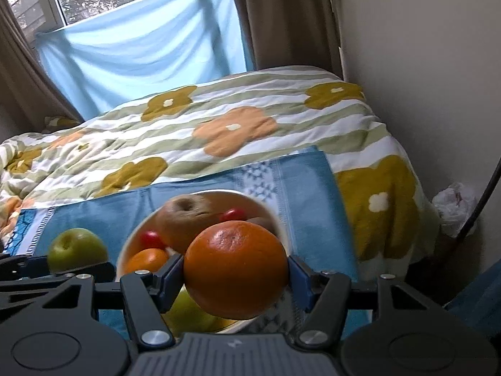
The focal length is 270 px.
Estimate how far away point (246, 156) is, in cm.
78.0
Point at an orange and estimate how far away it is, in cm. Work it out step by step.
Location: (234, 264)
Edges: (183, 270), (288, 270)
Size in pixels = 288 − 183 = 105 px
True size ≈ 4.9 cm
Depth = focal length × true size ÷ size in pixels = 270 × 4.9 ÷ 105 = 12.6 cm
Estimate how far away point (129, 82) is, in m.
1.492
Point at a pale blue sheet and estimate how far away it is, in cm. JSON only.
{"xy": [178, 36], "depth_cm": 134.0}
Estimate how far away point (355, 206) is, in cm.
53.9
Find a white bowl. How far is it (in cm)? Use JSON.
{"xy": [222, 199], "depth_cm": 34.6}
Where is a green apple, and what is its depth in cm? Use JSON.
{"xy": [76, 248], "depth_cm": 17.2}
